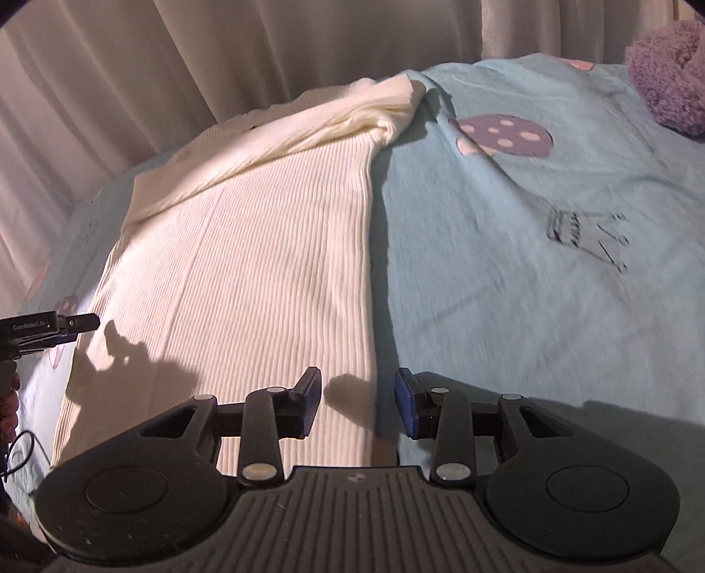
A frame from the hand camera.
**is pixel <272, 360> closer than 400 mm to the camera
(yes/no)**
Yes.

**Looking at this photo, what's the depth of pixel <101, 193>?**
589 mm.

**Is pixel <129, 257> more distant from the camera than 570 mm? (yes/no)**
No.

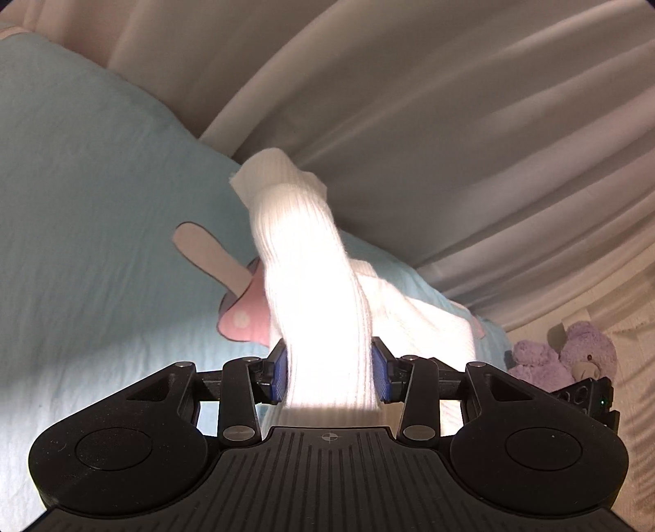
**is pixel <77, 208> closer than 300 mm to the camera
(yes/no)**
Yes.

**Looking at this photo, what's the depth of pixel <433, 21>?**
242 mm.

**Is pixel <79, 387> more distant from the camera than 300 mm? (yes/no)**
No.

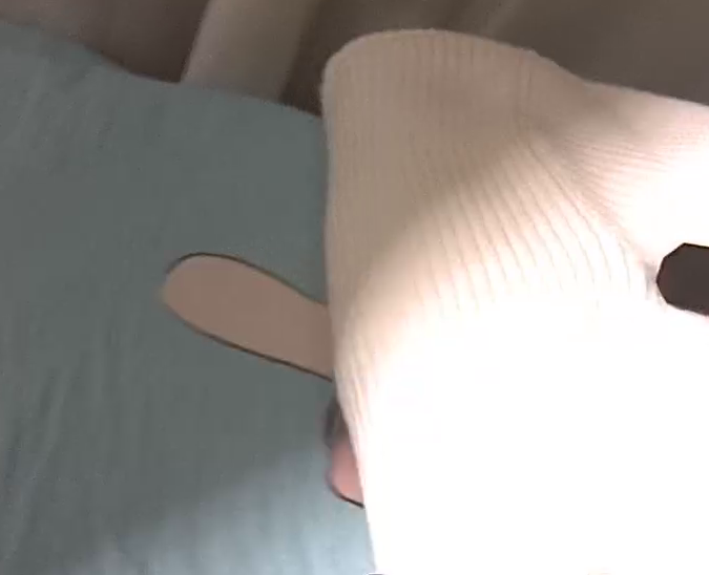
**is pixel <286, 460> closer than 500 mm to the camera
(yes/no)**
Yes.

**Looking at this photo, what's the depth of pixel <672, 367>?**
170 mm.

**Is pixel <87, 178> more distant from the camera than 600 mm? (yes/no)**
No.

